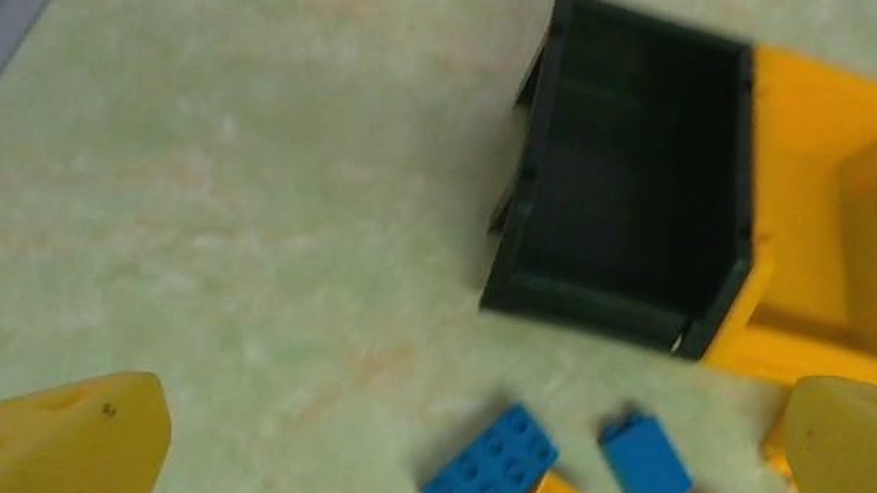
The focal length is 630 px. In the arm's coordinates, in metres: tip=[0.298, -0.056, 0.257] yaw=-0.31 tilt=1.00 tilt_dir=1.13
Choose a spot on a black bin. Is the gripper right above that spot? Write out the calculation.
Black bin: pixel (635, 191)
Spot straight below the gripper: (377, 450)
Gap right in the picture ≈ 0.147 m
Gap up in the picture ≈ 0.153 m
Picture right, in the arm's axes = (cos(yaw), sin(yaw)) = (cos(-0.31), sin(-0.31)) = (0.952, -0.305)
Picture up, in the arm's axes = (-sin(yaw), cos(yaw)) = (0.305, 0.952)
Move = gap right · picture right + gap up · picture up = 0.147 · (0.952, -0.305) + 0.153 · (0.305, 0.952) = (0.187, 0.101) m
New position = tip + move = (0.298, -0.056) + (0.187, 0.101) = (0.485, 0.045) m
Distance to move = √(0.187² + 0.101²) = 0.213 m
Lined up (within 0.02 m)? 0.213 ≥ 0.02, so no
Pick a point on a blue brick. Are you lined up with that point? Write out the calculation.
Blue brick: pixel (487, 476)
Spot straight below the gripper: (377, 450)
Gap right in the picture ≈ 0.052 m
Gap up in the picture ≈ -0.012 m
Picture right, in the arm's axes = (cos(yaw), sin(yaw)) = (cos(-0.31), sin(-0.31)) = (0.952, -0.305)
Picture up, in the arm's axes = (-sin(yaw), cos(yaw)) = (0.305, 0.952)
Move = gap right · picture right + gap up · picture up = 0.052 · (0.952, -0.305) + (-0.012) · (0.305, 0.952) = (0.046, -0.027) m
New position = tip + move = (0.298, -0.056) + (0.046, -0.027) = (0.344, -0.083) m
Distance to move = √(0.046² + (-0.027)²) = 0.053 m
Lined up (within 0.02 m)? 0.053 ≥ 0.02, so no
